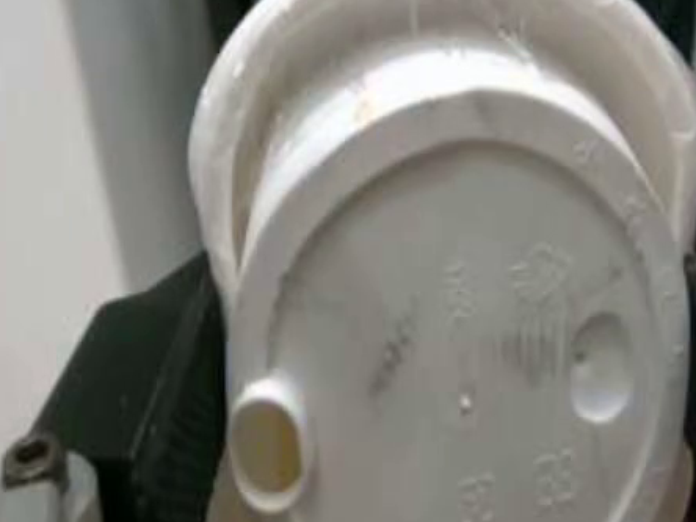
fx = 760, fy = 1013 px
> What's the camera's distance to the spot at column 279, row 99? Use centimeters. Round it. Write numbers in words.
Thirteen centimetres
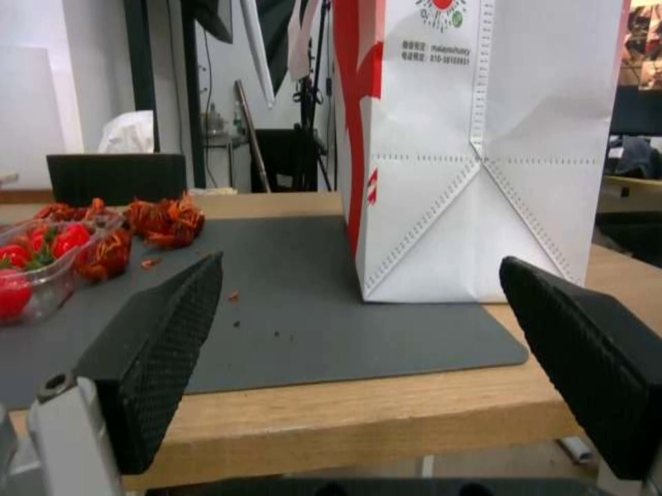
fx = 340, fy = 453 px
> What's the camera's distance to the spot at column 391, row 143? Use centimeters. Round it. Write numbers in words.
Twenty-six centimetres
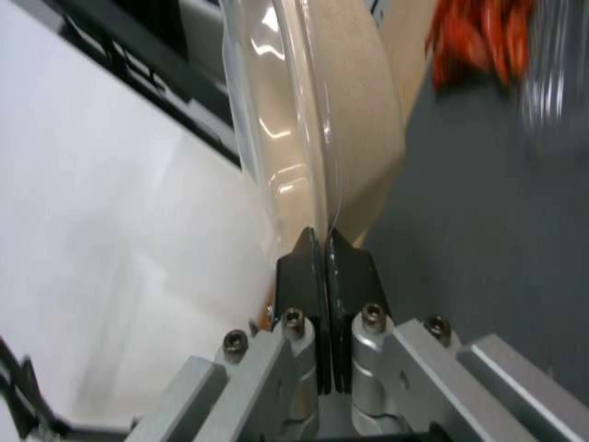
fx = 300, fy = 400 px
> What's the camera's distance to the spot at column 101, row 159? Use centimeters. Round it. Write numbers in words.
Forty-four centimetres
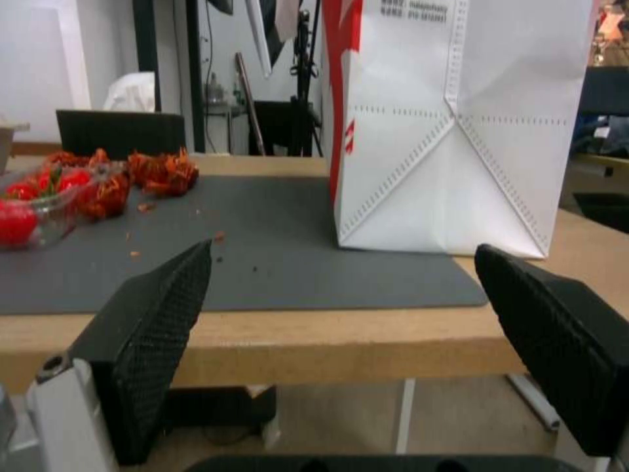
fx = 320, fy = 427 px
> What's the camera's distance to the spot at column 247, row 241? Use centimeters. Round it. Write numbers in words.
Thirty-one centimetres
